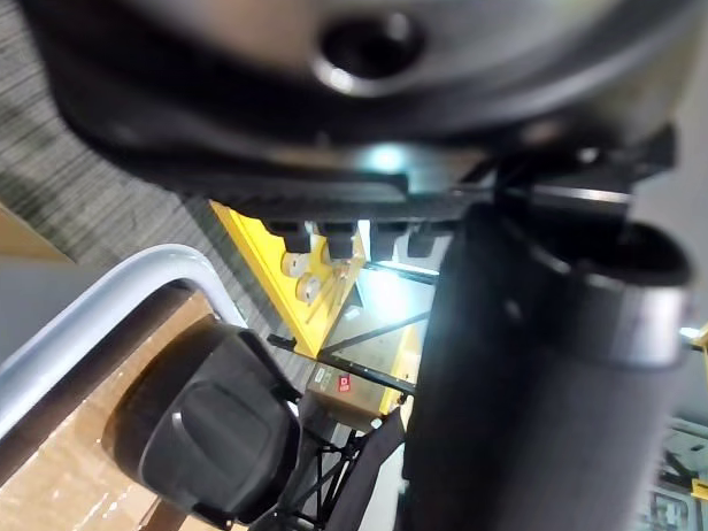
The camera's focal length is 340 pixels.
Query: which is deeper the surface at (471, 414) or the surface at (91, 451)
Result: The surface at (91, 451) is further away.
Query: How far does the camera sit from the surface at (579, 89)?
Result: It's roughly 4.1 cm from the lens.
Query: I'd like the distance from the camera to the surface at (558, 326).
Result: Its depth is about 4.3 cm.
